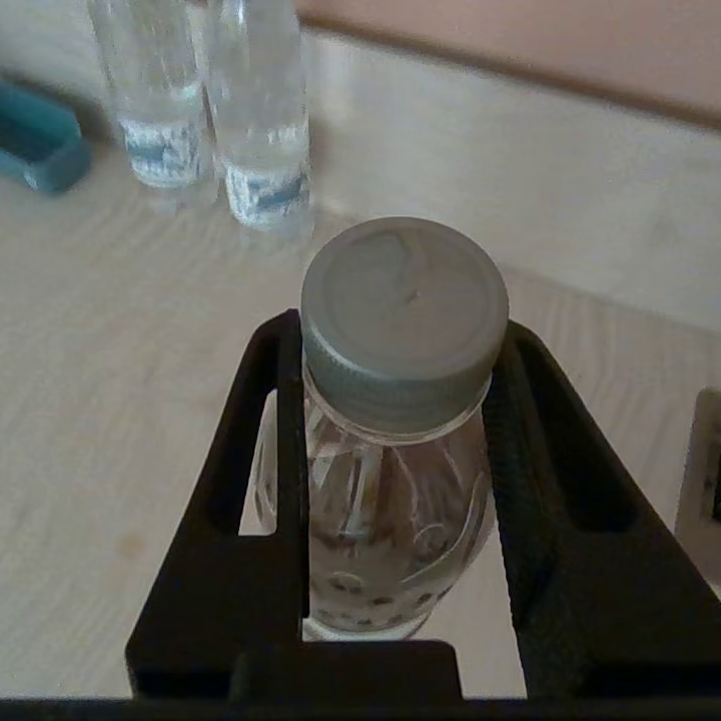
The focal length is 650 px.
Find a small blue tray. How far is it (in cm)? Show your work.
Position in the image: (14, 131)
Opposite edges: (4, 173), (41, 96)
Size in the image = sqrt((41 - 4)^2 + (173 - 96)^2) = 85 px
Physical size: about 7.2 cm
Depth = focal length * physical size / size in the image = 650 * 7.2 / 85 = 55.1 cm
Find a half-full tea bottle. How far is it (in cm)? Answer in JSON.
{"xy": [402, 286], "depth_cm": 11.4}
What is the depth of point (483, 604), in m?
0.363
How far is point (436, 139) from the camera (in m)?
0.425
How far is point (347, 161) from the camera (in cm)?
46.5
